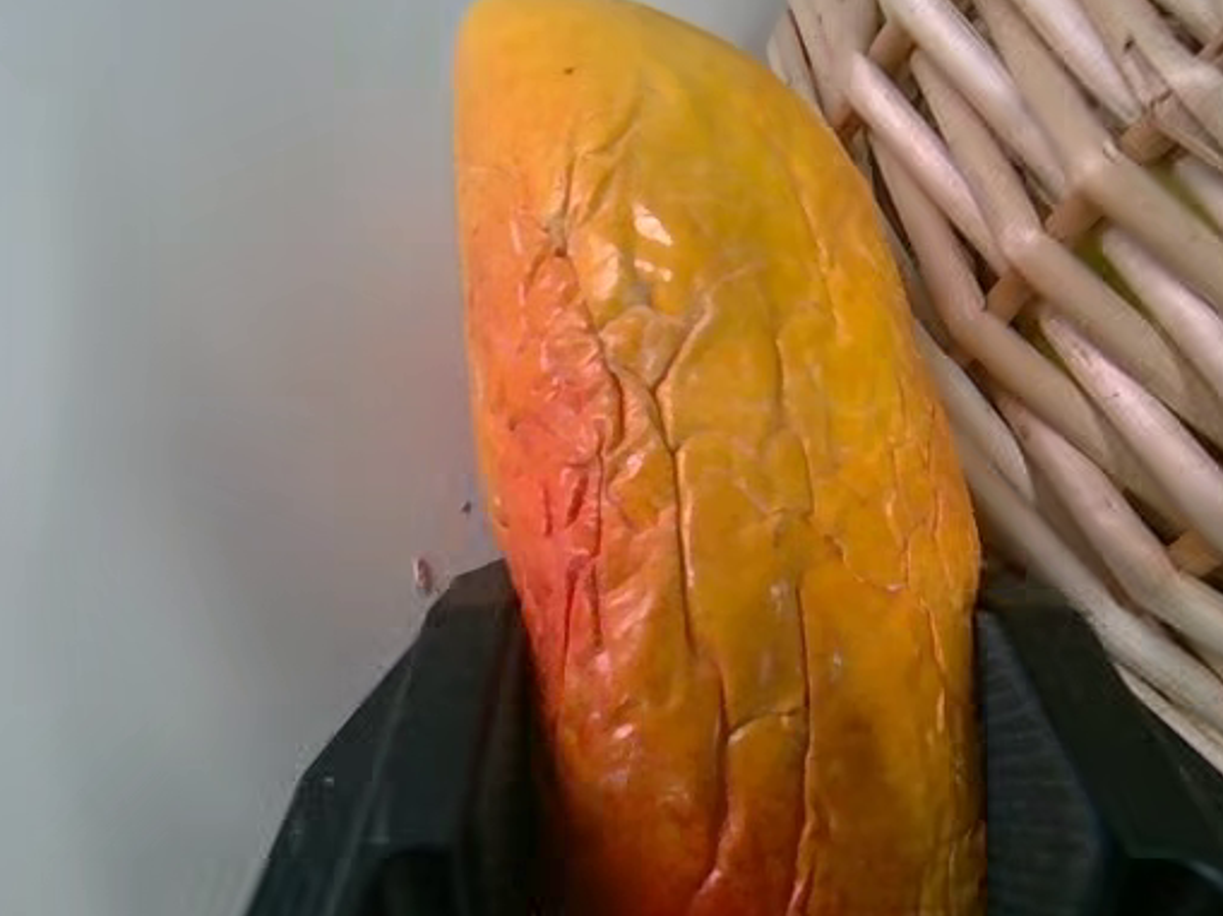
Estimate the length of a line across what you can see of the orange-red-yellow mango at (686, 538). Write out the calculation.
Real size ~ 3.8 cm
Opposite edges: (508, 562), (966, 502)
Size in the image = sqrt((966 - 508)**2 + (562 - 502)**2) = 462 px
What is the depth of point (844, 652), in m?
0.068
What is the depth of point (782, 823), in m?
0.066
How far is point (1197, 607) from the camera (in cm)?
8.4
